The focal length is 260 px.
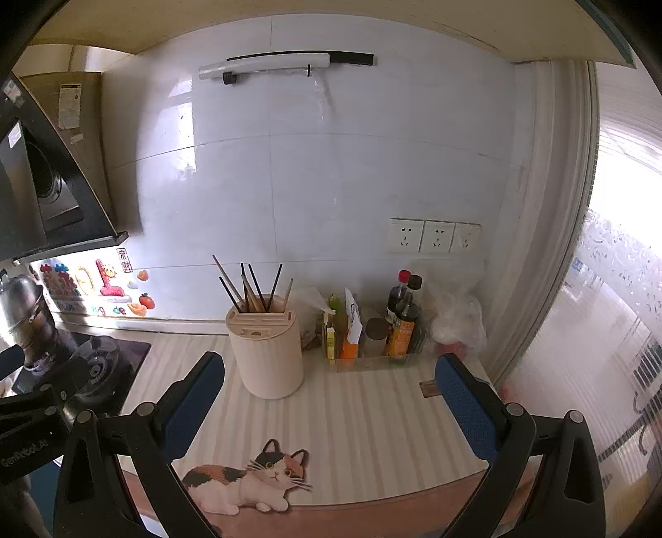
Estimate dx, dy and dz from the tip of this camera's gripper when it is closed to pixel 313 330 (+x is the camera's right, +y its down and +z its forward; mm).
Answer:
(-48, 90, 519)

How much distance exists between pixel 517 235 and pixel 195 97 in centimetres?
81.7

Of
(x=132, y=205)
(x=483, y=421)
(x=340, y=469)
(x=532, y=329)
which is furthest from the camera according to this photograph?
(x=532, y=329)

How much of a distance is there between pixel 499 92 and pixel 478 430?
724mm

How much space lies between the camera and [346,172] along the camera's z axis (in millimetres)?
508

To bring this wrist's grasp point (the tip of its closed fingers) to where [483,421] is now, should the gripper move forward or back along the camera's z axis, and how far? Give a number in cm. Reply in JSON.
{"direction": "back", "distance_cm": 6.3}

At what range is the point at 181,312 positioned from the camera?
0.651m

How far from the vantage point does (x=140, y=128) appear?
0.372 meters

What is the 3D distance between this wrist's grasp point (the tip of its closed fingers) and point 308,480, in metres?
0.421

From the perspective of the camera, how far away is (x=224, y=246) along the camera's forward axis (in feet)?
1.858

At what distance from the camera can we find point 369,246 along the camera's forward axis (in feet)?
1.987

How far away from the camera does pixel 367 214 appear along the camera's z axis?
0.562 metres

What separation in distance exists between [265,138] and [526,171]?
2.080 feet

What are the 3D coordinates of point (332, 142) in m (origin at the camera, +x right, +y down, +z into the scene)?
(0.001, -0.285, 0.470)

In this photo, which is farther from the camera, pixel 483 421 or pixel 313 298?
pixel 313 298

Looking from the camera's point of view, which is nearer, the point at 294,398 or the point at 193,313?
the point at 294,398

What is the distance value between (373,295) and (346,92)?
50.7cm

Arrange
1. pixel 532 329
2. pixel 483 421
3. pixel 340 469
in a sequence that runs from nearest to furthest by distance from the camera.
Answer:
1. pixel 483 421
2. pixel 340 469
3. pixel 532 329

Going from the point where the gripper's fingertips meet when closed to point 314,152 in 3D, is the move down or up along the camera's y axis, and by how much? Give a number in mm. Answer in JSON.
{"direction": "up", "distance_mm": 302}

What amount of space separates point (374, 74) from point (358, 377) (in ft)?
2.283

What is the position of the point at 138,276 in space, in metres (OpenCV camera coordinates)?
(-0.546, -0.014, 0.571)

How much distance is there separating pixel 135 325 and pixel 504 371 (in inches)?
47.45

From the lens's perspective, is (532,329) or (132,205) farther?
(532,329)

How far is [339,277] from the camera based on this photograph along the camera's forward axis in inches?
25.31

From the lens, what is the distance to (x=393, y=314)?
0.649 meters

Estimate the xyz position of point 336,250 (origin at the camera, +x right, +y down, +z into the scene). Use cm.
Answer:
(1.2, -7.1, 60.4)

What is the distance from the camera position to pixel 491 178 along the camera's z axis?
0.532 metres
